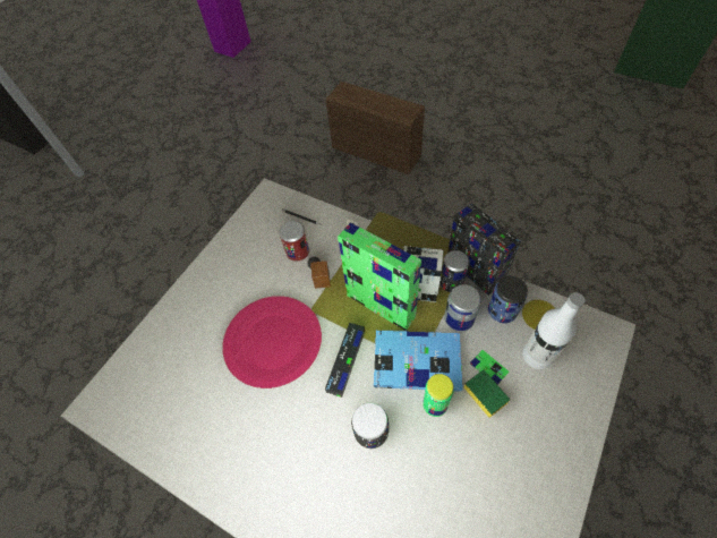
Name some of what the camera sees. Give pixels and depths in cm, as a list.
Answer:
- plate (272,342): 126.0 cm
- box (483,246): 117.9 cm
- jar (437,394): 101.5 cm

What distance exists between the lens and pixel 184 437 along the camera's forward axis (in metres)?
1.14

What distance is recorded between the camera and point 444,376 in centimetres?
103.6

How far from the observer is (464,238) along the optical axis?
122.7 centimetres

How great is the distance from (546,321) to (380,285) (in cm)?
38.9

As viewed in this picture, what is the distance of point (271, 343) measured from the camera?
1.26 m

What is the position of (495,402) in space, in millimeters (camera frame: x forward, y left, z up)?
(1109, -327, -319)

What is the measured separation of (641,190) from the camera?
2.50 metres

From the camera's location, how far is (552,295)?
129.2cm

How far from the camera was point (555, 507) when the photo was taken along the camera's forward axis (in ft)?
3.33

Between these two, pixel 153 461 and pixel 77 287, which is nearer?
pixel 153 461

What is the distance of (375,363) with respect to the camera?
1196 millimetres

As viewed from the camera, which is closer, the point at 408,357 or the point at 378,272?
the point at 378,272

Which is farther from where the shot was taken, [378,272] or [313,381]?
[313,381]

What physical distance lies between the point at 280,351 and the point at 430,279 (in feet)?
1.46

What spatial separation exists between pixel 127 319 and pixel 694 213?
290.2 centimetres

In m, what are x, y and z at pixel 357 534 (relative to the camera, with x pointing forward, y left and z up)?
(1.009, 0.002, -0.575)

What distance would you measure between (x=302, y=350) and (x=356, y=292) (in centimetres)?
21.0
